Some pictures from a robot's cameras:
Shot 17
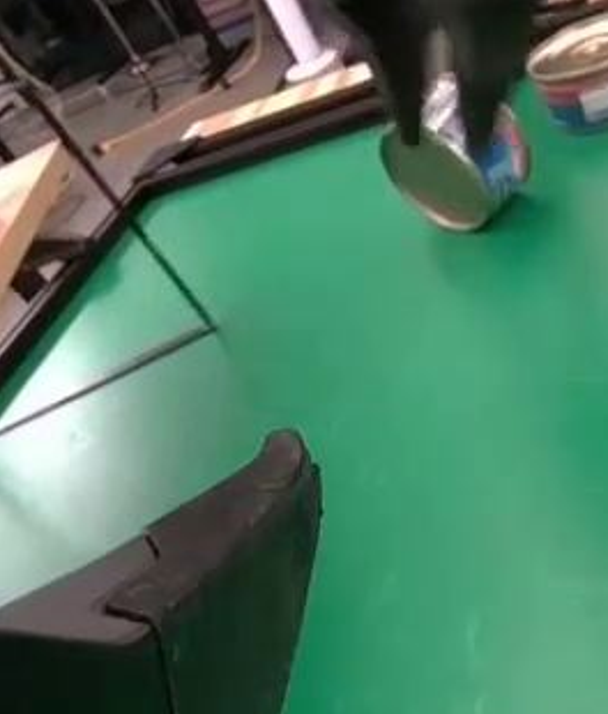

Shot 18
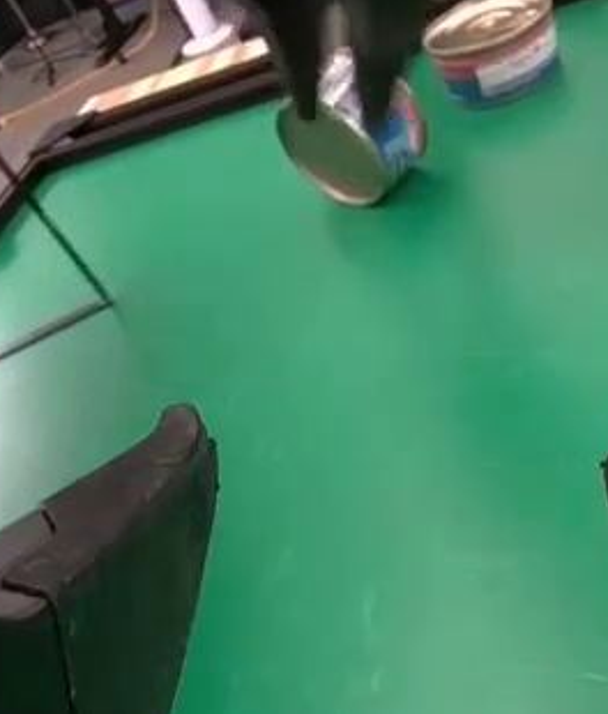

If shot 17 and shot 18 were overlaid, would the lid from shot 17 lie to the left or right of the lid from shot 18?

right

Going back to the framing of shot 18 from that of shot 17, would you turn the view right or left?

right

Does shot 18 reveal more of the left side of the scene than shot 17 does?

no

